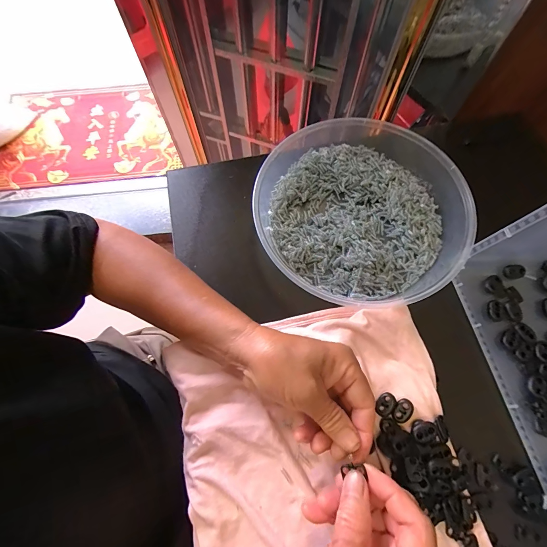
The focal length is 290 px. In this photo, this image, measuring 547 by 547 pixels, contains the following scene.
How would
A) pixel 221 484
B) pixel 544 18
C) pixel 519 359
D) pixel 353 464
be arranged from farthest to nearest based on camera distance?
pixel 544 18, pixel 519 359, pixel 221 484, pixel 353 464

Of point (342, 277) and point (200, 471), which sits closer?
point (200, 471)

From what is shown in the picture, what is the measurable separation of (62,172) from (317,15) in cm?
144.1

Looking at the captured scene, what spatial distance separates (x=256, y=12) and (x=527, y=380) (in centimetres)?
57.6

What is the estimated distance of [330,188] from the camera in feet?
1.150

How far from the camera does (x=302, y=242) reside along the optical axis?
318 millimetres

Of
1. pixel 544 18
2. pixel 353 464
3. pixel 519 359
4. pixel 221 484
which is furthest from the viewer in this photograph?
pixel 544 18

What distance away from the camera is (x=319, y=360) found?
0.215 metres

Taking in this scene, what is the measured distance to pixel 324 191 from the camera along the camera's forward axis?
13.80 inches

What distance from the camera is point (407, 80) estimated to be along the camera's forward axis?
1.246 feet

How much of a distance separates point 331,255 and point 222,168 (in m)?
0.180

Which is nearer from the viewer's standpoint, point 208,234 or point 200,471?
point 200,471

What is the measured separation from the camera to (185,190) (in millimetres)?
355

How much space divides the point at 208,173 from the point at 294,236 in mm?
144

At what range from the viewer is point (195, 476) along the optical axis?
248 millimetres

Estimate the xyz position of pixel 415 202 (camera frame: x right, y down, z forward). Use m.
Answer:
(0.162, -0.082, 0.329)

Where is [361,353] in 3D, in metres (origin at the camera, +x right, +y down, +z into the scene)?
(0.086, 0.078, 0.280)

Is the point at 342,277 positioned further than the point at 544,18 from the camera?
No

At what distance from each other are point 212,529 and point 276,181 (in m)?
0.343

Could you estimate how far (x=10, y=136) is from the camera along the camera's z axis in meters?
1.340

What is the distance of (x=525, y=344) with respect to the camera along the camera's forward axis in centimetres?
28.1

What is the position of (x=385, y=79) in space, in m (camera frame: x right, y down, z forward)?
(0.149, -0.259, 0.384)

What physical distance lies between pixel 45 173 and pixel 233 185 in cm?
147.2
